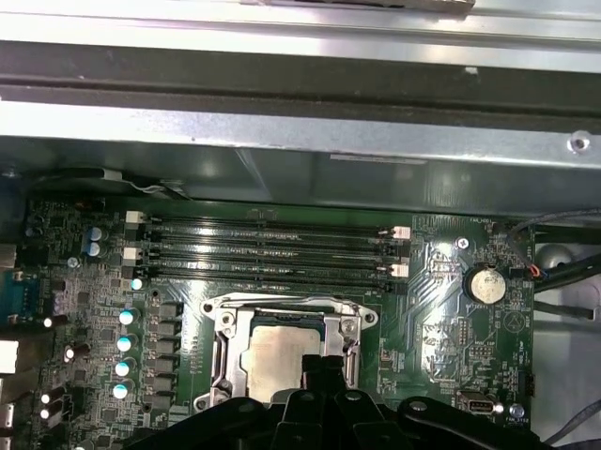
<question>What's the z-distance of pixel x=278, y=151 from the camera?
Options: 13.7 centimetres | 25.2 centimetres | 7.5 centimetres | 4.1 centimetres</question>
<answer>7.5 centimetres</answer>
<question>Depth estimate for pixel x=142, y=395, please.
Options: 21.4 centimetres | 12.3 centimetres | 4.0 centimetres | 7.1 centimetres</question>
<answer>21.4 centimetres</answer>
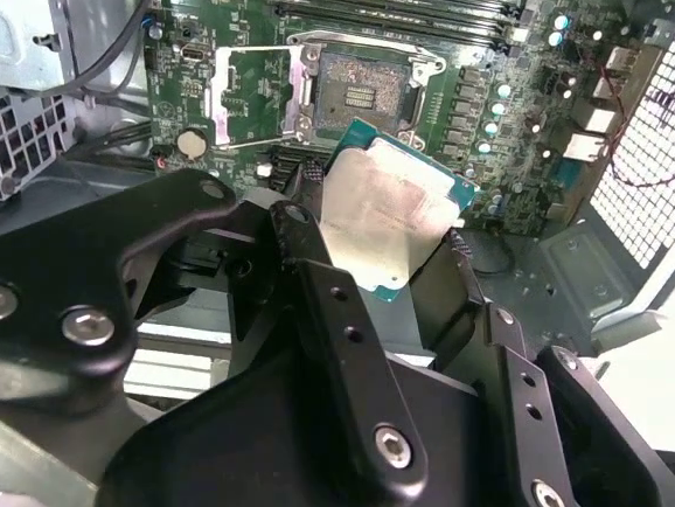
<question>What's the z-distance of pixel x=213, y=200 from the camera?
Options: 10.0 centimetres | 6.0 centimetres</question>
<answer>10.0 centimetres</answer>
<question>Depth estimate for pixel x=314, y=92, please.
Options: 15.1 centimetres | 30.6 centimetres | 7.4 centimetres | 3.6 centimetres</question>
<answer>30.6 centimetres</answer>
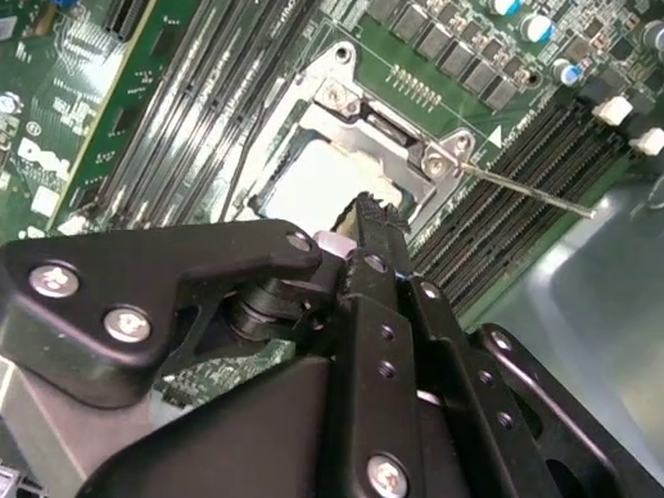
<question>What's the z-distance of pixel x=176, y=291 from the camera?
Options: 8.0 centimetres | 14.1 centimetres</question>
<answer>8.0 centimetres</answer>
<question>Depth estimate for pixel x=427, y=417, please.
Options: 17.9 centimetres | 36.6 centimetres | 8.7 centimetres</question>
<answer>8.7 centimetres</answer>
